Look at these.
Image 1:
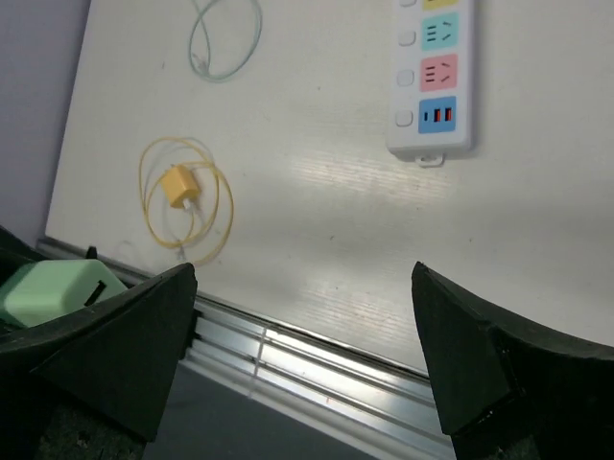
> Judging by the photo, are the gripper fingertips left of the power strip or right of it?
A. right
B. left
B.
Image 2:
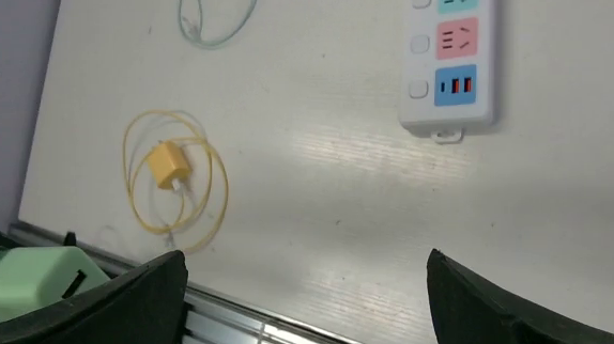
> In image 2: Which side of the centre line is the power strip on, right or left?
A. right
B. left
A.
